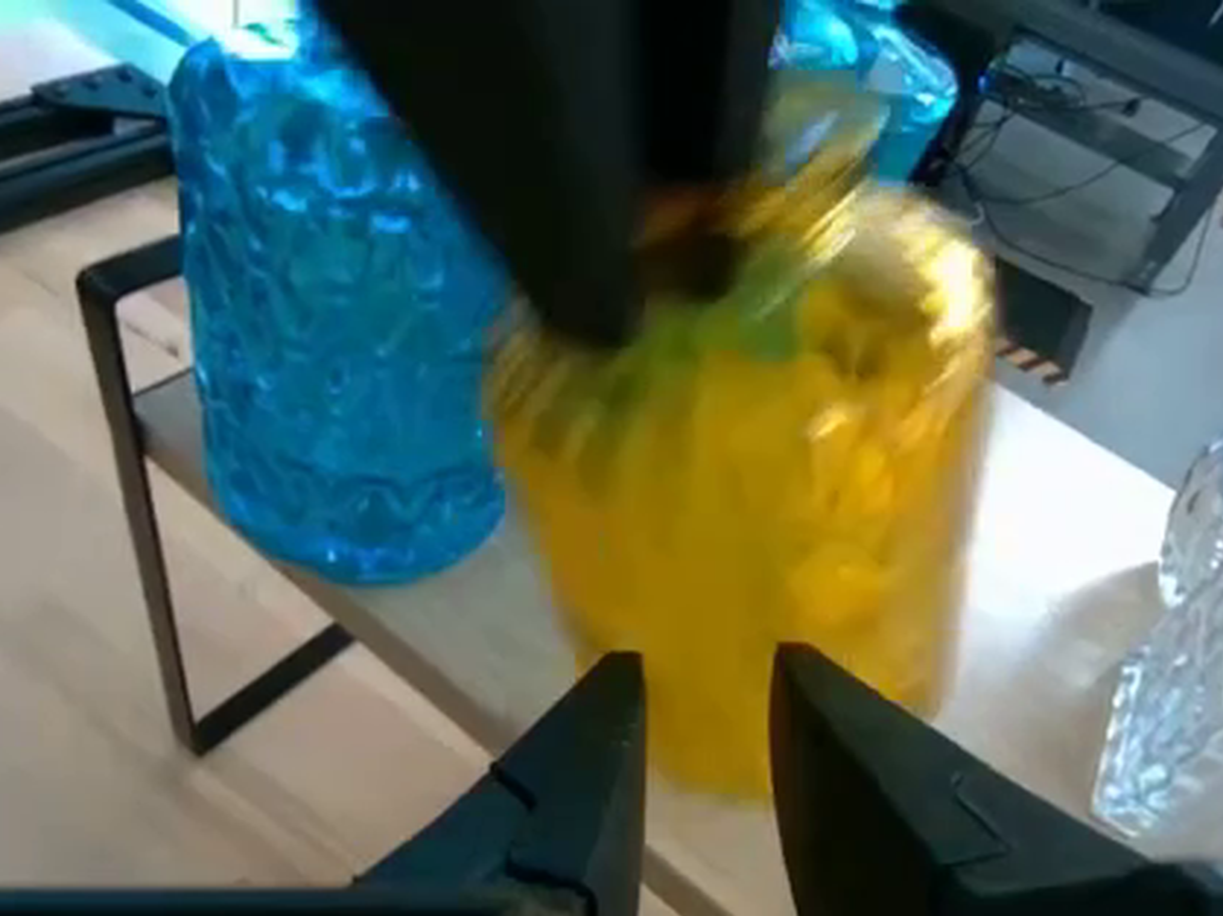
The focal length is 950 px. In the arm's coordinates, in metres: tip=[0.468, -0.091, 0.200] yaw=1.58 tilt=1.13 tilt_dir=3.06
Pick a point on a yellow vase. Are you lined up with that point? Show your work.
Yellow vase: at (737, 456)
Going straight down, the gripper lands at: (706, 686)
Error right in the picture ~ -0.004 m
Error up in the picture ~ 0.005 m
Picture right, in the arm's axes = (cos(yaw), sin(yaw)) = (cos(1.58), sin(1.58)) = (-0.009, 1.000)
Picture up, in the arm's axes = (-sin(yaw), cos(yaw)) = (-1.000, -0.009)
Move = error right * picture right + error up * picture up = -0.004 * (-0.009, 1.000) + 0.005 * (-1.000, -0.009) = (-0.005, -0.004) m
Goal = tip + move = (0.468, -0.091) + (-0.005, -0.004) = (0.463, -0.095) m
Distance to move = sqrt((-0.005)**2 + (-0.004)**2) = 0.006 m
Lined up (within 0.02 m)? 0.006 < 0.02, so yes
